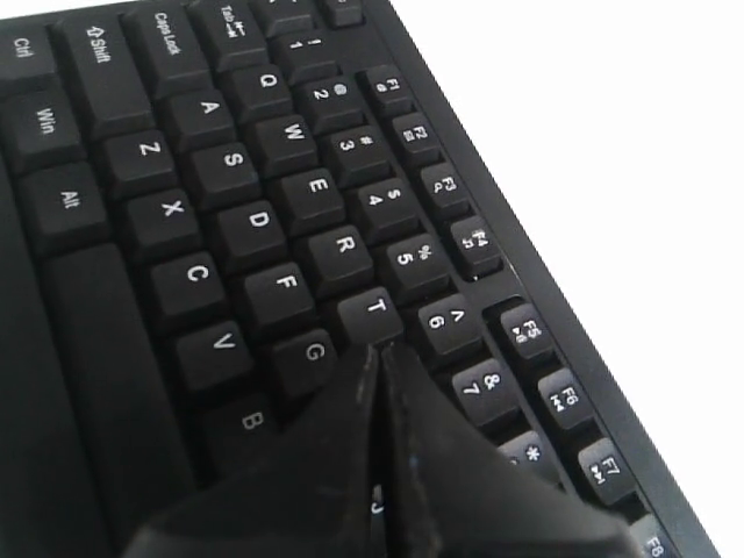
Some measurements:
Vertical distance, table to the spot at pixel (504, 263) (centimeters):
2.4
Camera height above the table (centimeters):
15.6
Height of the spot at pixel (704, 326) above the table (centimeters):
0.0
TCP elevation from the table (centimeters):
3.8
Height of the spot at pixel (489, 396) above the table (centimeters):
2.7
